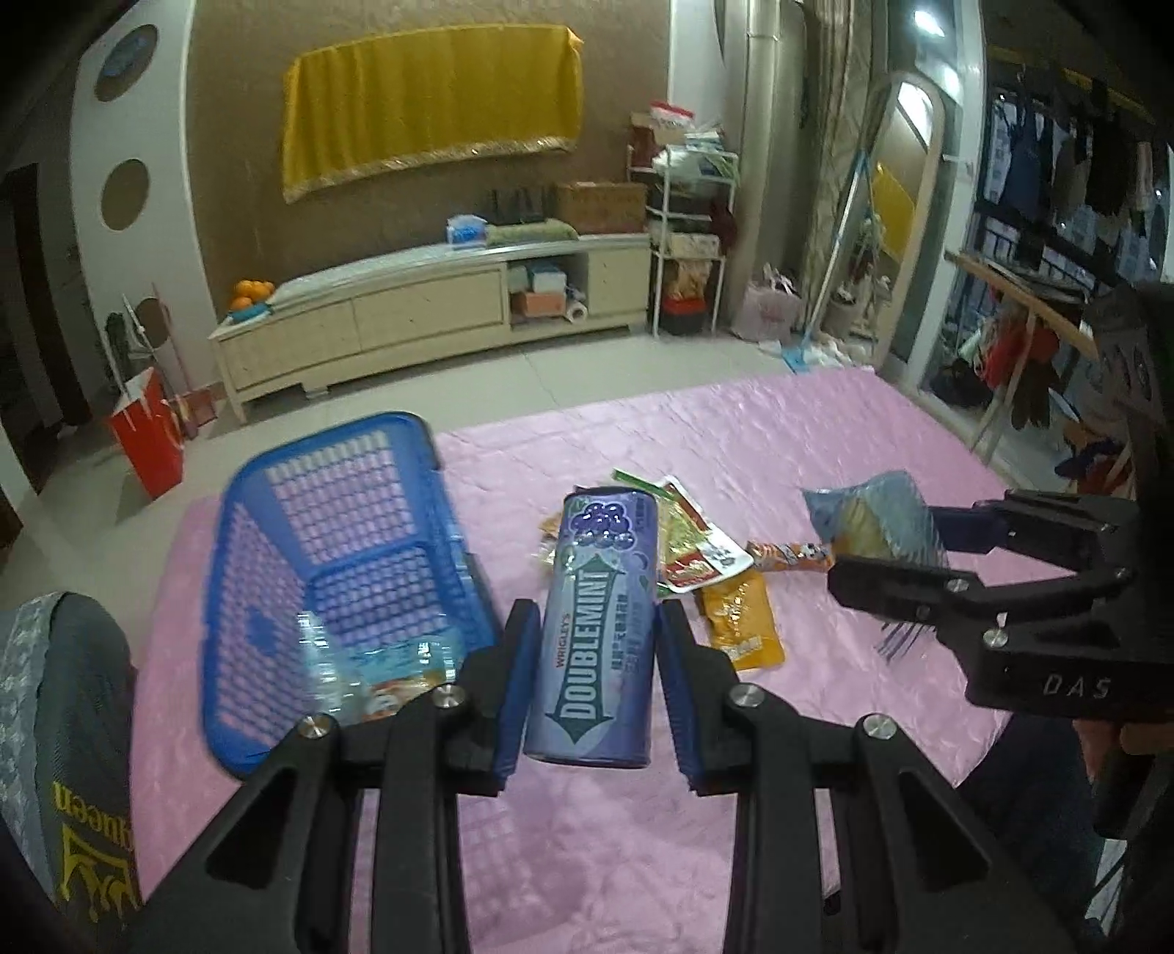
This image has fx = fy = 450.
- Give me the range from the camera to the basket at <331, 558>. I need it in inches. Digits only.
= 14.5
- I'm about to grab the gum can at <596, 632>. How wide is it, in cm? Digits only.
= 2.7
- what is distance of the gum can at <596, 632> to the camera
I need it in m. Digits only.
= 0.104
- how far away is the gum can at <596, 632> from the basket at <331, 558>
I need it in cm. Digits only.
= 36.4
